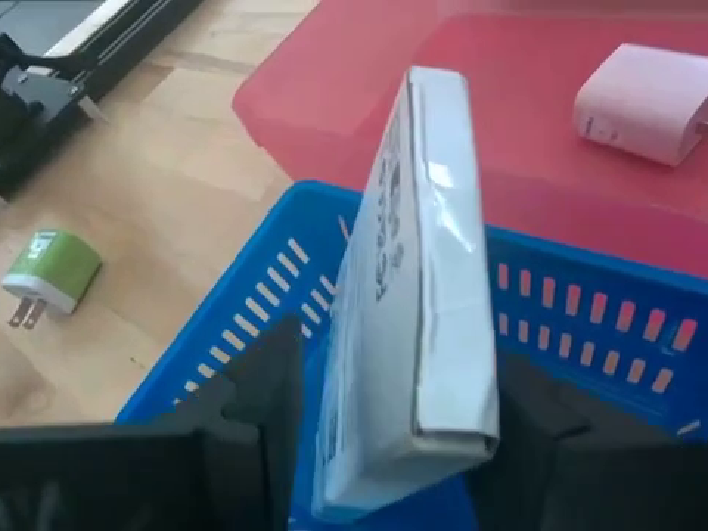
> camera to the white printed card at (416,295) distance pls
That's 7.2 centimetres.
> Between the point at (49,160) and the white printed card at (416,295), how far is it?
Around 41.9 centimetres.
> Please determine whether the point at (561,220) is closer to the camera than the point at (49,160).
yes
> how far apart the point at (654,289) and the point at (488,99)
16.5 centimetres or so.
